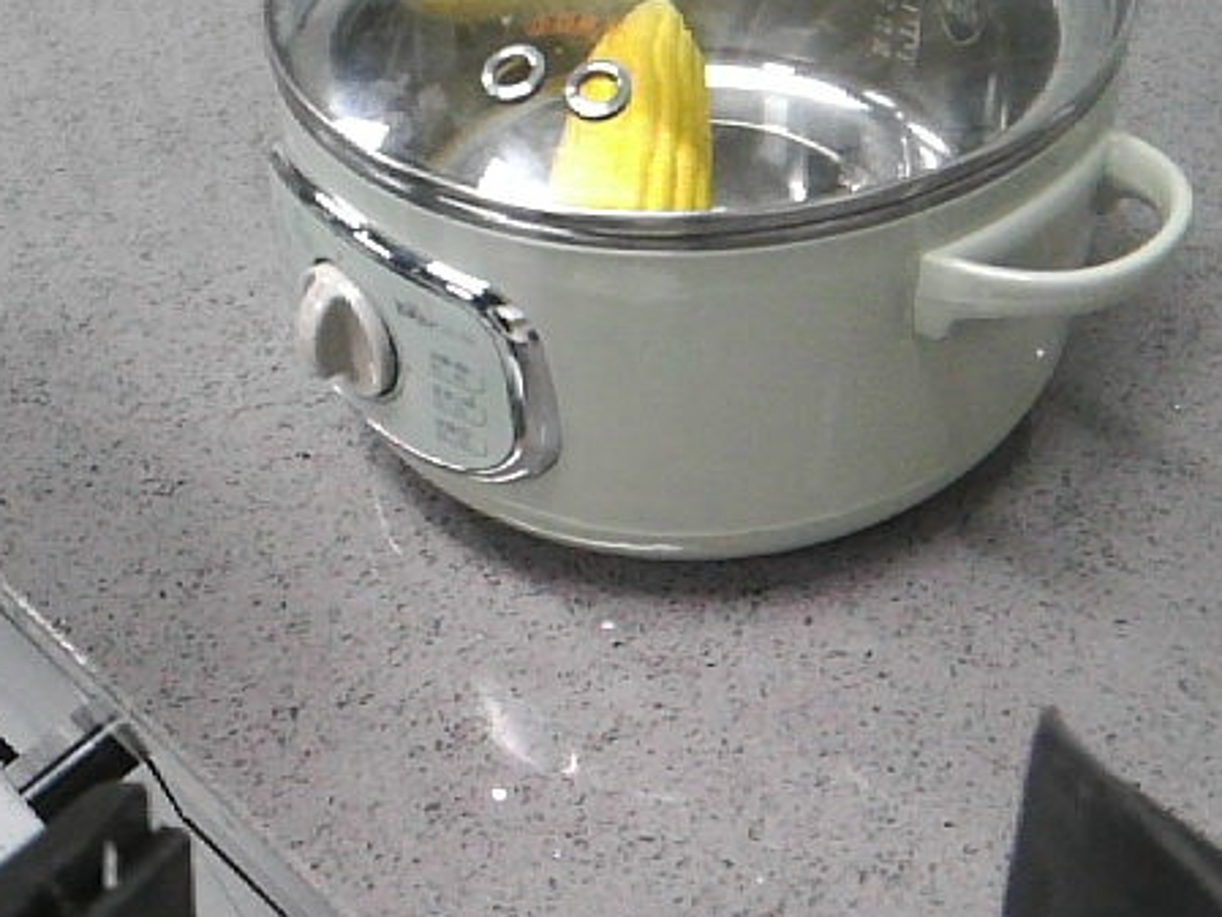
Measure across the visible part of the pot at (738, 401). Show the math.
Actual span ≈ 23.2 cm
Edge pixels: (287, 221), (1193, 221)
Apparent span = 1193 - 287 = 906 px
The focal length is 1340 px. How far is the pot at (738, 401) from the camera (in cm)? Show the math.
Depth = focal length × actual span / apparent span = 1340 × 23.2 / 906 = 34.3 cm
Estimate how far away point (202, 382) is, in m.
0.490
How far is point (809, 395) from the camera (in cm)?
34.2
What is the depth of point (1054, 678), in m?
0.381
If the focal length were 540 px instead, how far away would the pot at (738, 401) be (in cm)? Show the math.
Depth = focal length × actual span / apparent span = 540 × 23.2 / 906 = 13.8 cm
